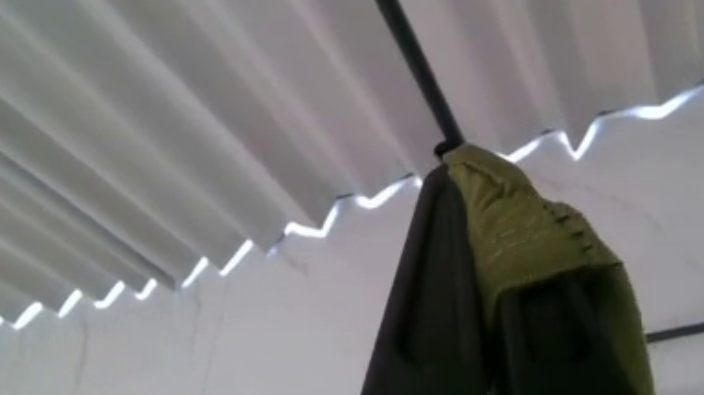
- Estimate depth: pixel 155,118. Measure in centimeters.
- 158cm.
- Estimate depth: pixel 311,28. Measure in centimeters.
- 138cm.
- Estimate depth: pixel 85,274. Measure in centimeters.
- 206cm.
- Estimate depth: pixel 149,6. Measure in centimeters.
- 136cm.
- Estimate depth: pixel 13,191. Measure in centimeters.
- 173cm.
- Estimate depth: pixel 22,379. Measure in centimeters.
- 212cm.
